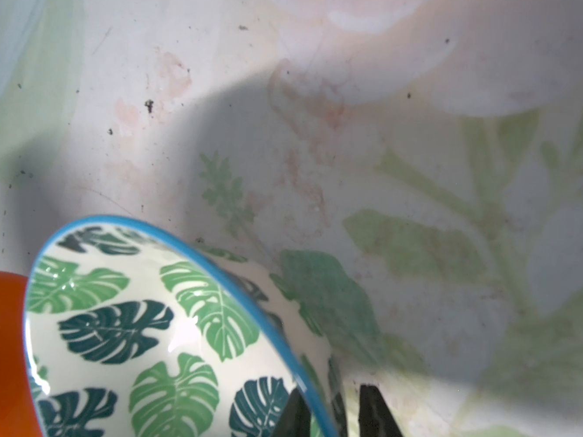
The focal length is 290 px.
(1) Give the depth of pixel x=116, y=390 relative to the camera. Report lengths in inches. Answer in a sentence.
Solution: Seen from the camera, pixel x=116, y=390 lies at a depth of 5.0 in.
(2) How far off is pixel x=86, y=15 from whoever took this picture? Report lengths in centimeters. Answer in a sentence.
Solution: The z-distance from the camera to pixel x=86, y=15 is 15.5 cm.
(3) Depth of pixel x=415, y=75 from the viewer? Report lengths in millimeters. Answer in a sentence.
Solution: Measured from the camera, pixel x=415, y=75 is 86 mm away.
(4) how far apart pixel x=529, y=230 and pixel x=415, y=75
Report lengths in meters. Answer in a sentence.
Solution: The direct distance between pixel x=529, y=230 and pixel x=415, y=75 works out to 0.053 m.
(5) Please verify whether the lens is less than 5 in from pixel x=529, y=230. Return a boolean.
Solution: true
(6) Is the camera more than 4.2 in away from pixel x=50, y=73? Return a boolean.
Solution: true
